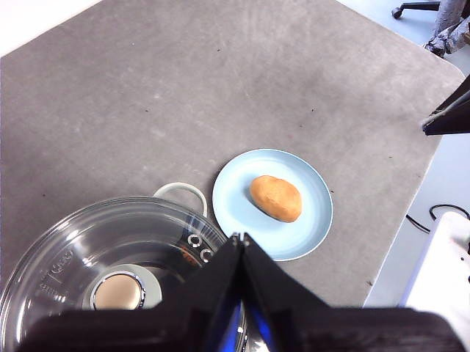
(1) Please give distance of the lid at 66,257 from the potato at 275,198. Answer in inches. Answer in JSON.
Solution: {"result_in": 11.4}
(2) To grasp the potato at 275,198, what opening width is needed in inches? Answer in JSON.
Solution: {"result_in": 2.4}
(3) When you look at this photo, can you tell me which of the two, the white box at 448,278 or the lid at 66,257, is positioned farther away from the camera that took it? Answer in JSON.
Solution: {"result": "white box"}
